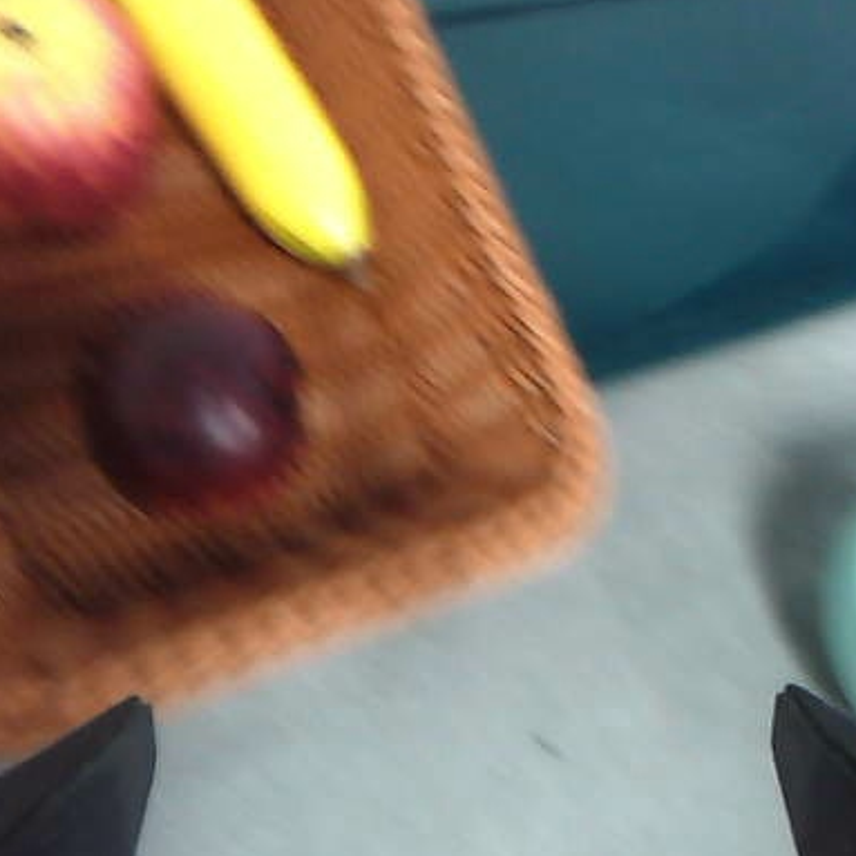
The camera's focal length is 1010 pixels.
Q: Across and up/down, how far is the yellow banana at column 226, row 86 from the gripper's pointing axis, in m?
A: Left by 0.073m, up by 0.074m.
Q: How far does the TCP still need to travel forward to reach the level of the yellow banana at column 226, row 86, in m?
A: 0.218m.
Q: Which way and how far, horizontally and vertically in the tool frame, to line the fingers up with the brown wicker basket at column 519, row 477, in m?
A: Right by 0.014m, down by 0.033m.
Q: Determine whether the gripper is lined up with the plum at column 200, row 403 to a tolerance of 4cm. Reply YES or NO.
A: NO.
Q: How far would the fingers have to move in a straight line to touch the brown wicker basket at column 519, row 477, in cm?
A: 17.8cm.
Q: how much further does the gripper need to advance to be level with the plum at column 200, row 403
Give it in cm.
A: 14.1cm.
